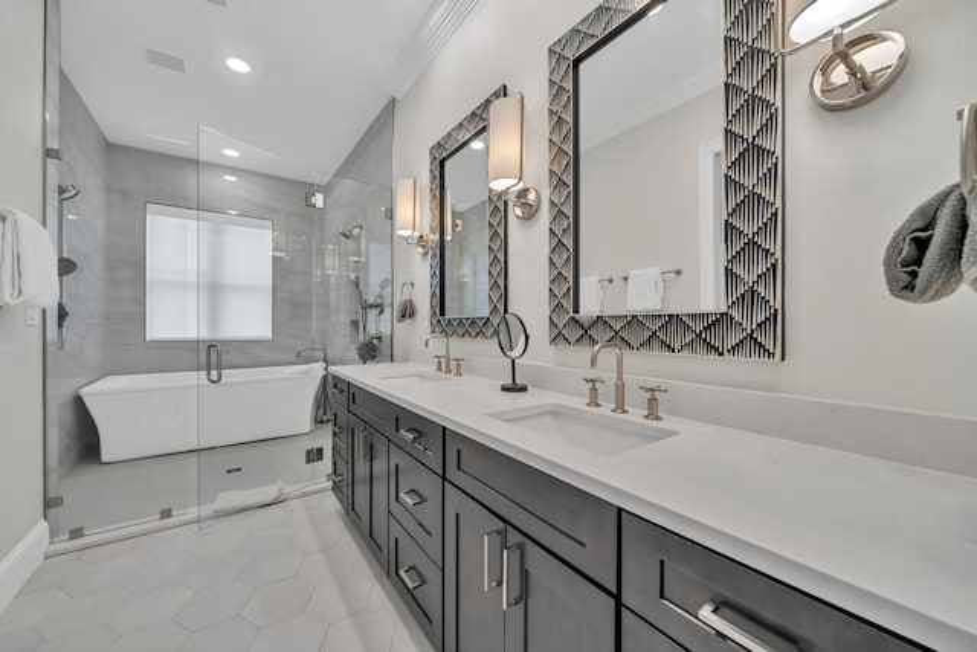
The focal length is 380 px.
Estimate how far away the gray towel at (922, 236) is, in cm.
47.8
